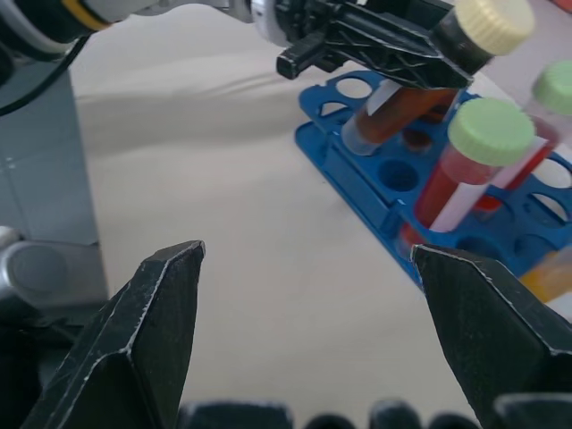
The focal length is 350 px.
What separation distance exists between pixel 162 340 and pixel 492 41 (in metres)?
0.17

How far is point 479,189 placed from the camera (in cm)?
17.9

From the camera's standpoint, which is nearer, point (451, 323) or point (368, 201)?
point (451, 323)

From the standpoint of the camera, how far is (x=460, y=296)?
0.257 ft

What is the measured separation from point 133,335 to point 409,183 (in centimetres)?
21.7

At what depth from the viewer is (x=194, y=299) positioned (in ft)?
0.31

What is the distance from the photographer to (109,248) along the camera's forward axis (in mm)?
243

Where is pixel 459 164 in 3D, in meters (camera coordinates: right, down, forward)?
(0.085, -0.024, 0.169)

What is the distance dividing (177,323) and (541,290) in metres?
0.18

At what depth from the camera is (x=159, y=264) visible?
7.6cm

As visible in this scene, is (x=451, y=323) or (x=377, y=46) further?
(x=377, y=46)

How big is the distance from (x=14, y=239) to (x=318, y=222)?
0.31 m

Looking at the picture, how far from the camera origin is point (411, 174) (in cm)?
24.0

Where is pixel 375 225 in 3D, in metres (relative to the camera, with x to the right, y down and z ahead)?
(0.067, 0.009, 0.255)

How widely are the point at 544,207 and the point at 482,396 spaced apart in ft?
0.71

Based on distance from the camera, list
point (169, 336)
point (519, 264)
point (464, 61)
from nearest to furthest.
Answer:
point (169, 336) < point (464, 61) < point (519, 264)

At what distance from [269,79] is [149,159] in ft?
0.46

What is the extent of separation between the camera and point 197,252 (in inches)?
3.84

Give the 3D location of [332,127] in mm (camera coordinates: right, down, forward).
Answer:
(36, -62, 254)

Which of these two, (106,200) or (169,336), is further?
(106,200)

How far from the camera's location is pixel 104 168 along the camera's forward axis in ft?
0.92

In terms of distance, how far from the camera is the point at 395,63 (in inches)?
6.91

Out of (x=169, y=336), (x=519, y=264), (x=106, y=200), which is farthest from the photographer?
(x=106, y=200)
